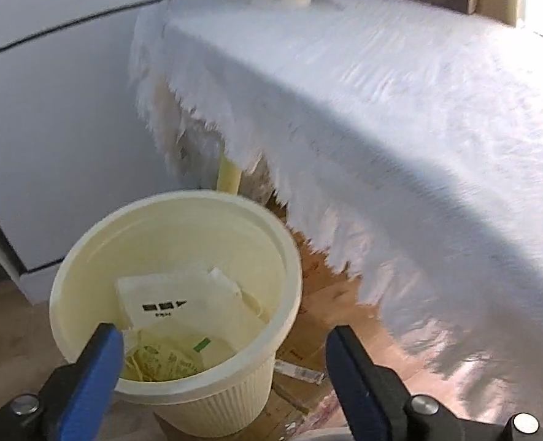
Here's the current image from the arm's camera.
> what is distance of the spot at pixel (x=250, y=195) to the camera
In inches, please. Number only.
30
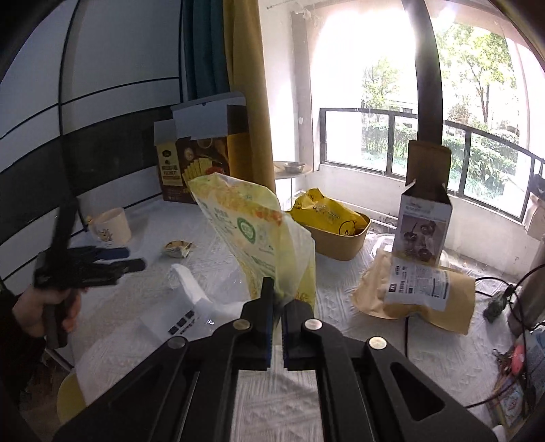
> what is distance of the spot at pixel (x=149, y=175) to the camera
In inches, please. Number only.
29
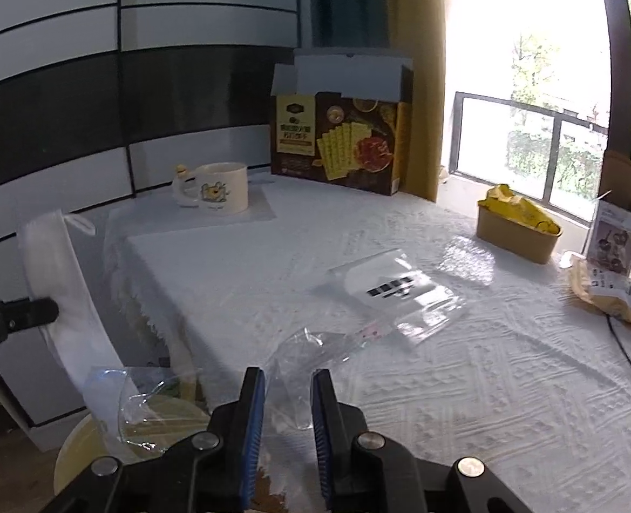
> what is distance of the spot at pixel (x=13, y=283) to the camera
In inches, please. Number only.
22
